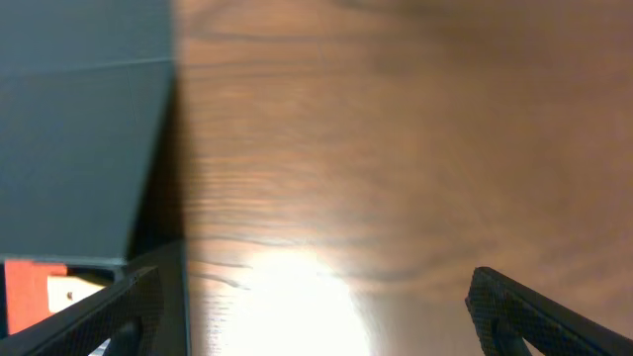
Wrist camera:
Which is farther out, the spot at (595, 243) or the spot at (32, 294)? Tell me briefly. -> The spot at (32, 294), by depth.
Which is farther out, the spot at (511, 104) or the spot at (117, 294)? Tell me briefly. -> The spot at (511, 104), by depth.
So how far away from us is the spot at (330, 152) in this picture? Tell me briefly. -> 27.5 cm.
